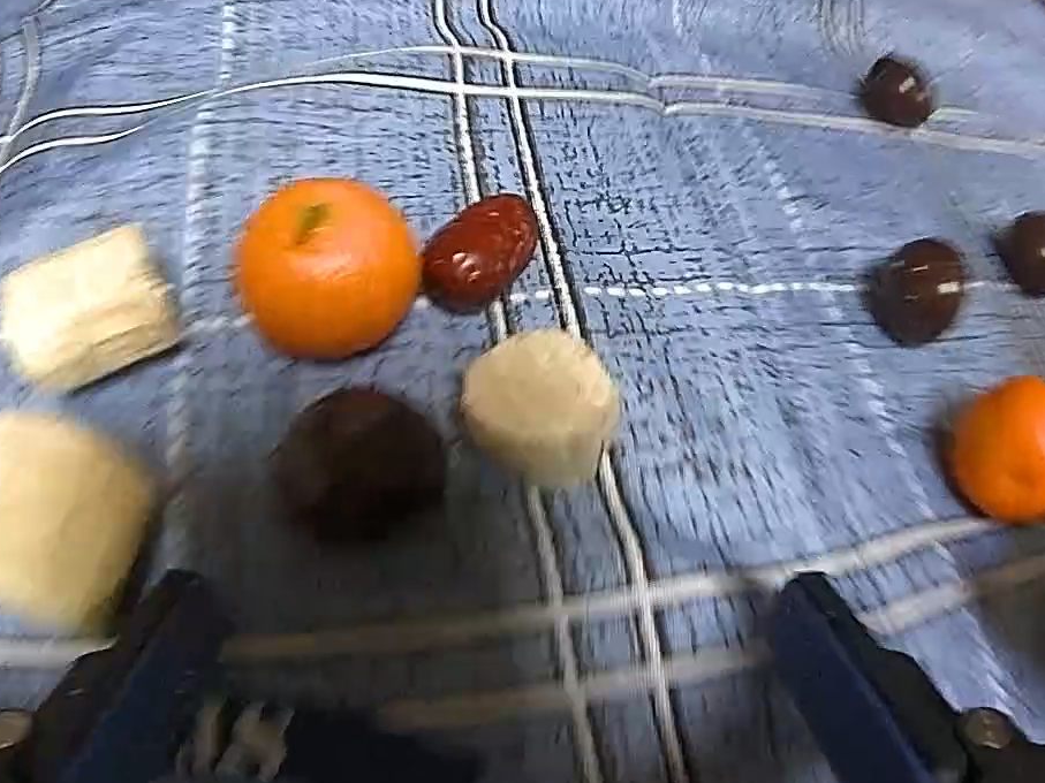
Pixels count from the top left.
(1) If I stand where the camera is, which way do I move my hand to go from the pale cut chunk to the dark round fruit at [362, 461], right or left?
A: right B: left
Solution: B
(2) Suppose a haze effect is added that grows stronger toward the bottom of the picture; which of the red date or the dark round fruit at [362, 461] looks hazier?
A: the red date B: the dark round fruit
Solution: B
(3) Rotating the picture 90 degrees counterclockwise, which would sit farther left, the pale cut chunk or the red date?
A: the red date B: the pale cut chunk
Solution: A
(4) Would the dark round fruit at [362, 461] have to move leftward in the image to sit directly above or below the pale cut chunk?
A: yes B: no
Solution: B
